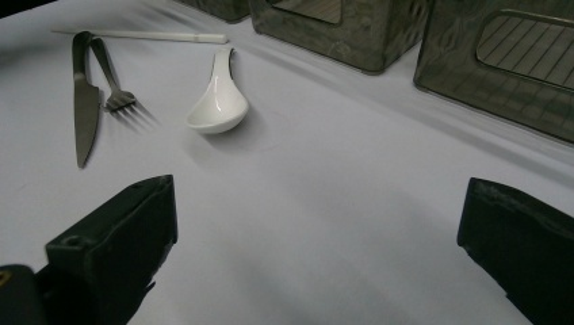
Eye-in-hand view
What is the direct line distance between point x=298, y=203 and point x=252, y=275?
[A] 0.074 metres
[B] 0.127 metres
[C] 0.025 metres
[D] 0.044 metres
D
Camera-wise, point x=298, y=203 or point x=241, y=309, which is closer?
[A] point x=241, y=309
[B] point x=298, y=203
A
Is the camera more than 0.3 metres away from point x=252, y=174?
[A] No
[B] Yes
A
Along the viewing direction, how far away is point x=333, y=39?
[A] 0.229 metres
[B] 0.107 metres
A
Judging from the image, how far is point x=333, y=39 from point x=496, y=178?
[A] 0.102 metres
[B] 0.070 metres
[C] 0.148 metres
C
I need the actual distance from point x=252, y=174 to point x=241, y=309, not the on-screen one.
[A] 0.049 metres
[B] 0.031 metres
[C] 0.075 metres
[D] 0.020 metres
C
